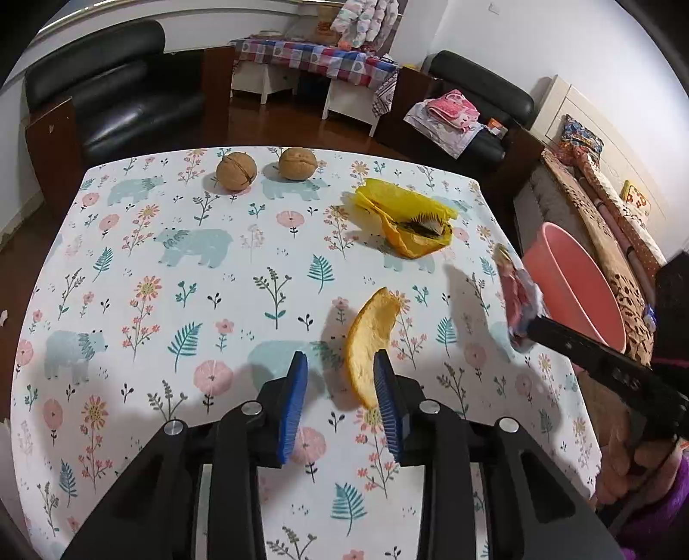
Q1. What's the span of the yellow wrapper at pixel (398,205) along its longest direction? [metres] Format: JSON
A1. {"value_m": 0.090}

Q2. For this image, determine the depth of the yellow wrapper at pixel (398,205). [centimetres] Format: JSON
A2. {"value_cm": 20.7}

